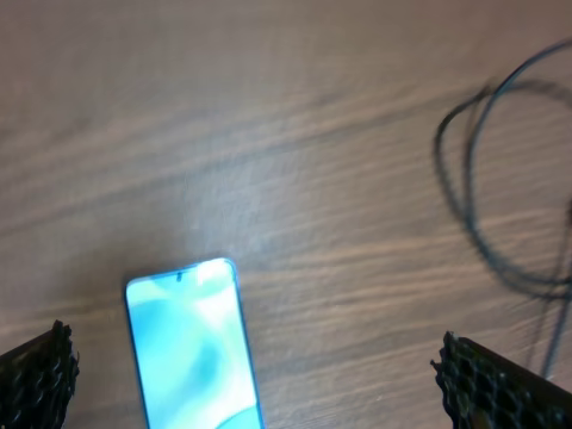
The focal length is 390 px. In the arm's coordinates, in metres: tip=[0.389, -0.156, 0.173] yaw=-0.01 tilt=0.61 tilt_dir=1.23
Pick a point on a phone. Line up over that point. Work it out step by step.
Phone: pixel (184, 302)
Spot straight below the gripper: (202, 292)
Error right in the image ≈ -0.013 m
Error up in the image ≈ -0.006 m
Image right, in the arm's axes = (cos(yaw), sin(yaw)) = (cos(-0.01), sin(-0.01)) = (1.000, -0.010)
Image up, in the arm's axes = (-sin(yaw), cos(yaw)) = (0.010, 1.000)
Move = error right · image right + error up · image up = -0.013 · (1.000, -0.010) + (-0.006) · (0.010, 1.000) = (-0.013, -0.006) m
Goal = tip + move = (0.389, -0.156) + (-0.013, -0.006) = (0.376, -0.162) m
Distance to move = √((-0.013)² + (-0.006)²) = 0.014 m
Lined up before the move (within 0.02 m)? 0.014 < 0.02, so yes
